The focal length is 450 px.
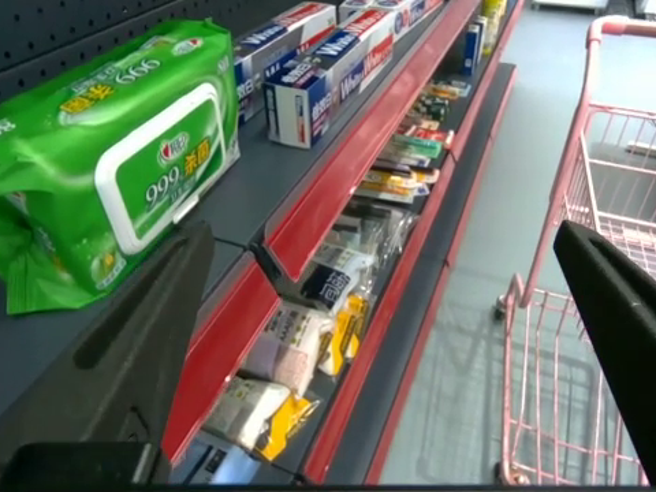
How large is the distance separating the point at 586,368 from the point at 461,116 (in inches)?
31.62

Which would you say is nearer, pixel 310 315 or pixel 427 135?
pixel 310 315

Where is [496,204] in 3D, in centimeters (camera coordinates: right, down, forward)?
(67.7, -16.4, 175.6)

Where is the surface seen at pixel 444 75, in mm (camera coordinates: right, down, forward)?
(376, -540, 1418)

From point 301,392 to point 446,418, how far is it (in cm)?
64.8

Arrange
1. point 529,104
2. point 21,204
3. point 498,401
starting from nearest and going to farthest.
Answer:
point 21,204 < point 498,401 < point 529,104

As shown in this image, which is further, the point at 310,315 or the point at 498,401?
the point at 498,401

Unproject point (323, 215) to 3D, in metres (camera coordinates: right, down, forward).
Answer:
(-0.002, -0.024, 0.368)

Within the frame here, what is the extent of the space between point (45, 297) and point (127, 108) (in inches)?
4.84

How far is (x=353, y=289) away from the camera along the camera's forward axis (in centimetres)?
73.7

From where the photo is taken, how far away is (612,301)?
0.318 feet

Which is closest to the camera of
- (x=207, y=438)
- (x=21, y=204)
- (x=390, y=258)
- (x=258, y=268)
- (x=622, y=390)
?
(x=622, y=390)

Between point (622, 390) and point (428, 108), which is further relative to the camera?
point (428, 108)

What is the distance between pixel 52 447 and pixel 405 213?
0.904m

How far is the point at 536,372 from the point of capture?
1.218 meters

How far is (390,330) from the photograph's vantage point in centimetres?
118.7

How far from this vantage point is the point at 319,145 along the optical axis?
1.337 feet

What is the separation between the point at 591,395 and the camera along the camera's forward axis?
3.874 feet

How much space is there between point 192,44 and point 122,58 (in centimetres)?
4.6

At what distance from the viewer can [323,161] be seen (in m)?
0.385

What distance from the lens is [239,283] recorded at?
0.970ft

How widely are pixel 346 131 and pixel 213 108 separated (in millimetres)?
141

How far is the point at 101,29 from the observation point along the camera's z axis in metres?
0.512
